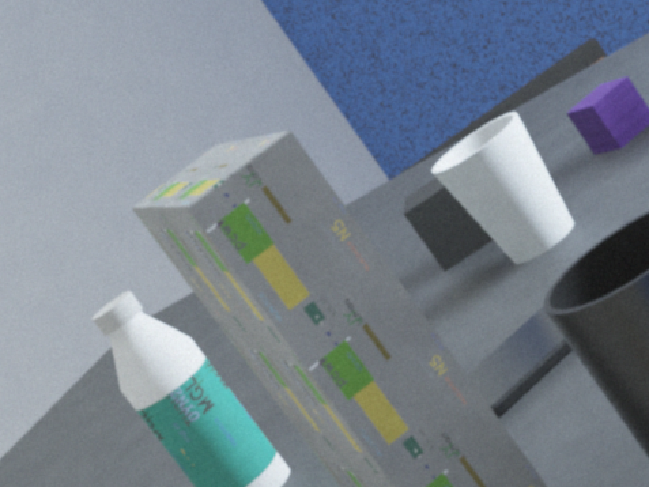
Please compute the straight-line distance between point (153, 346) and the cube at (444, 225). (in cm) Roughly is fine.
32
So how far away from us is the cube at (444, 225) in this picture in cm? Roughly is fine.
130
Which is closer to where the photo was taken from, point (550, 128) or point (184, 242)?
point (184, 242)
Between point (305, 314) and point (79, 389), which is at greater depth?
point (79, 389)
